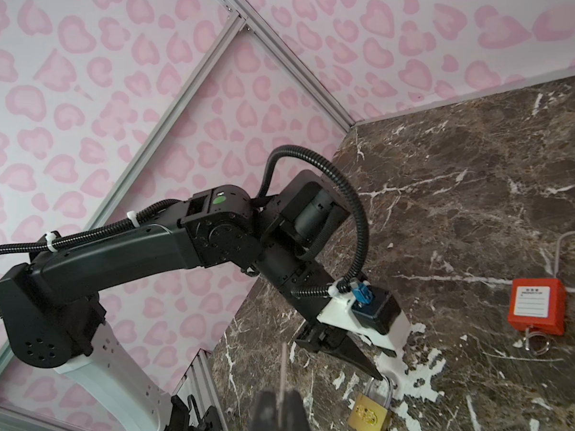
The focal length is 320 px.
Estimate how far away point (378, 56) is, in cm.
67.3
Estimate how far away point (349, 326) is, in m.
0.32
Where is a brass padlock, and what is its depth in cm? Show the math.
Position in the image: (370, 417)
Endpoints: (355, 400), (390, 414)
Span in the image = √((390 - 355)² + (414 - 400)²) = 38 px
Real span ≈ 4.4 cm
Depth = focal length × real span / span in the image = 320 × 4.4 / 38 = 37.1 cm
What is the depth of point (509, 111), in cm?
48.4
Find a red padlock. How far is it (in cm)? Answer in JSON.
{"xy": [539, 295], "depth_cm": 30.6}
